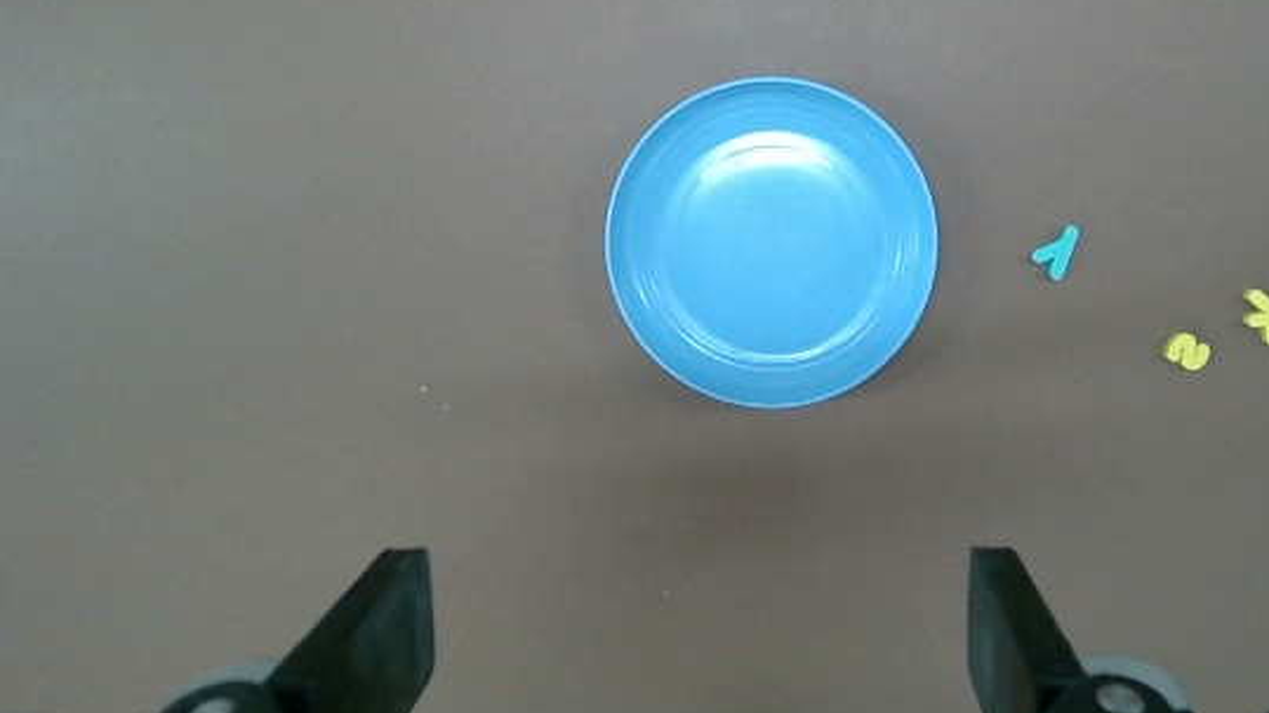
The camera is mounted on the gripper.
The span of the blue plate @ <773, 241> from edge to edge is 198 mm.
